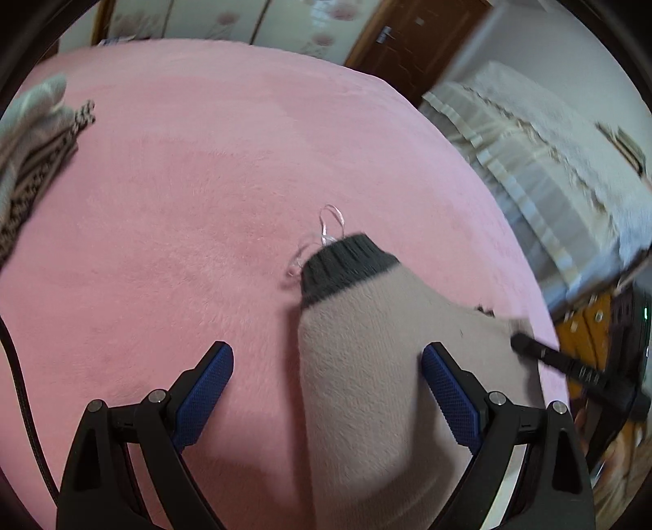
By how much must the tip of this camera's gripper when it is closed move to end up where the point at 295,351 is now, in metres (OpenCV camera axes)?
(-0.020, 0.016, 0.034)

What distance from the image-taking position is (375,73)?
6.264 ft

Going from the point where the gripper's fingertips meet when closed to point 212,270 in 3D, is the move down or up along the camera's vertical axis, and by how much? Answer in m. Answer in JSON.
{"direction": "up", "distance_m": 0.039}

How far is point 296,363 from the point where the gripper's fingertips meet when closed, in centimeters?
4.2

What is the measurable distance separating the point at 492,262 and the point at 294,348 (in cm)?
36.5

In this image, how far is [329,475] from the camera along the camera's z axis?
0.315 feet

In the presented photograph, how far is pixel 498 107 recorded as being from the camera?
938mm

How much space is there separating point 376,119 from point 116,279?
61.1cm

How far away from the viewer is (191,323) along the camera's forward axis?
14.5 centimetres

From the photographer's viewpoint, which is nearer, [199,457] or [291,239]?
[199,457]

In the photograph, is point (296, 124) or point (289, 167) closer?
point (289, 167)

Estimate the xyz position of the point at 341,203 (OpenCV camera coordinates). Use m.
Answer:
(0.019, -0.082, 0.272)

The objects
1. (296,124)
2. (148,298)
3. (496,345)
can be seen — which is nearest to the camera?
(148,298)

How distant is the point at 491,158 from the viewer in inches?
36.54

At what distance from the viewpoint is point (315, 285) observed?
6.09 inches

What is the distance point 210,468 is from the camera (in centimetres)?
10.1

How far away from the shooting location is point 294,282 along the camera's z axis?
19.6 centimetres

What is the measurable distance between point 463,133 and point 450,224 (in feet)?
3.90

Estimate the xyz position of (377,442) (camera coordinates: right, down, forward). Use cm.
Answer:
(2.5, 7.9, 9.9)

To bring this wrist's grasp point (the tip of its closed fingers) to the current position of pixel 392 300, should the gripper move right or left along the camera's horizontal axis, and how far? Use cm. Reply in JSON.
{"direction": "right", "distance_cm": 4.1}

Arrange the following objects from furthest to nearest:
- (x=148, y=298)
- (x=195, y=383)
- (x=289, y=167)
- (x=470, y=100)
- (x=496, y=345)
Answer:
(x=470, y=100) → (x=289, y=167) → (x=496, y=345) → (x=148, y=298) → (x=195, y=383)

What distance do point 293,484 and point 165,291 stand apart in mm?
153

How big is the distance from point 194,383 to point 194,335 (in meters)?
0.07

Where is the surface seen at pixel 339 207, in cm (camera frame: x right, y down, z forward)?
(1.6, -7.5, 26.6)

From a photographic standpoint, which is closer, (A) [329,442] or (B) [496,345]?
(A) [329,442]

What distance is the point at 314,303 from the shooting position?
0.15m

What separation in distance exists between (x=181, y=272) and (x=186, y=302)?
0.03m
